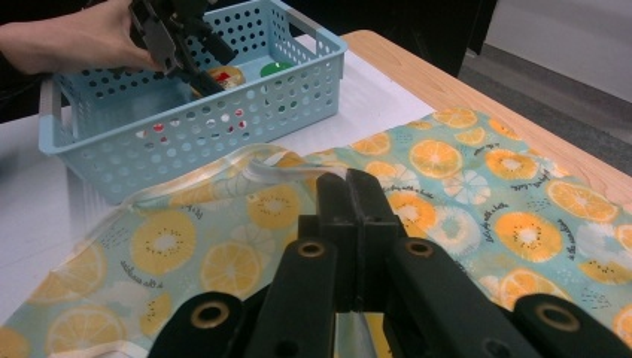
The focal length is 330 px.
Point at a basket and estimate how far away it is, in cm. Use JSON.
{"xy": [140, 133], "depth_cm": 28.0}
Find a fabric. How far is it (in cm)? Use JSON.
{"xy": [534, 234], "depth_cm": 26.0}
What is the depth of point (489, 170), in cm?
30.9
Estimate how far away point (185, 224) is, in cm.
26.1
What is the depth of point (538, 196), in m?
0.282
